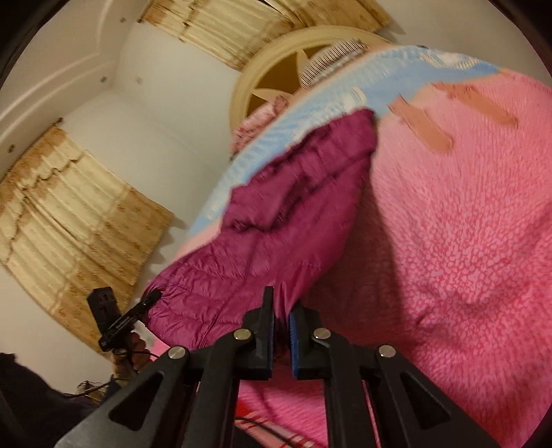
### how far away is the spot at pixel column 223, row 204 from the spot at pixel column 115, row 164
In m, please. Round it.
1.72 meters

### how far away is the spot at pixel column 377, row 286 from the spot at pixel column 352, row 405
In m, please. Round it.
0.16 meters

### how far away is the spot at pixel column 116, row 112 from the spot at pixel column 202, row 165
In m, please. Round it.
1.44 meters

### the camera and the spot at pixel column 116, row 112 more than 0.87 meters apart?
yes

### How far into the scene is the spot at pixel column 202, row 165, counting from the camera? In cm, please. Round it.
246 centimeters

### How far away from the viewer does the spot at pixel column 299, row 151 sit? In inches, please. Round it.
17 inches

